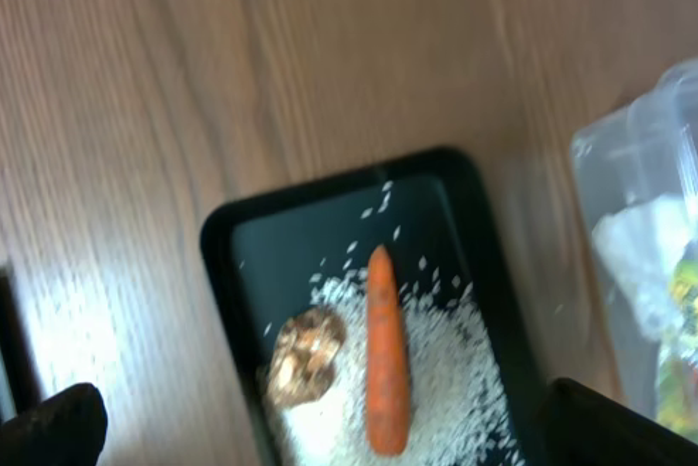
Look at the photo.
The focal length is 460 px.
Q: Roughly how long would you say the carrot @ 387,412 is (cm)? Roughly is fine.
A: About 13 centimetres.
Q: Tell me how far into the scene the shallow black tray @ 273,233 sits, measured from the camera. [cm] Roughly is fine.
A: It's roughly 32 centimetres from the lens.
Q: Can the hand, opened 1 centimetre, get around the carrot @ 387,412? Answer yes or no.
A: no
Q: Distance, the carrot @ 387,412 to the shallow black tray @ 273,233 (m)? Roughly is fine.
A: They're about 0.14 metres apart.
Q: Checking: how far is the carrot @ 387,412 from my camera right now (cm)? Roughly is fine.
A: 29 centimetres.
